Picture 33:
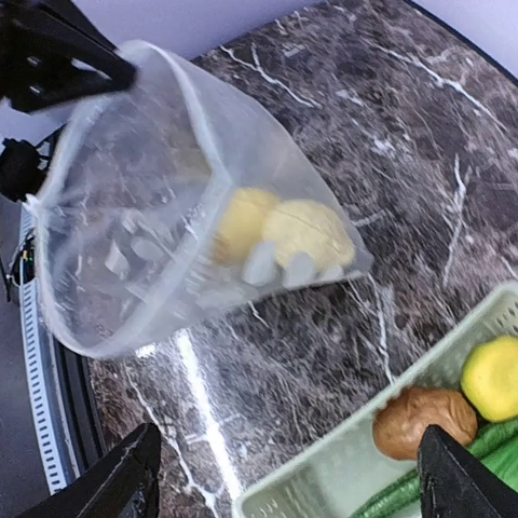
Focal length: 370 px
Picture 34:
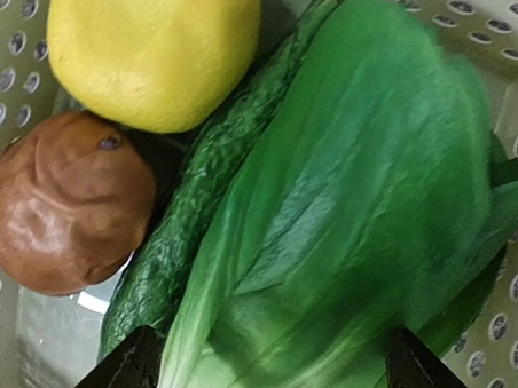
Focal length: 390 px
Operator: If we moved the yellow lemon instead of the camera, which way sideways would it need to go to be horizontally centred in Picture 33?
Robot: Left
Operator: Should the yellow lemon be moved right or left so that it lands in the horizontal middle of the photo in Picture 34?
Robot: Right
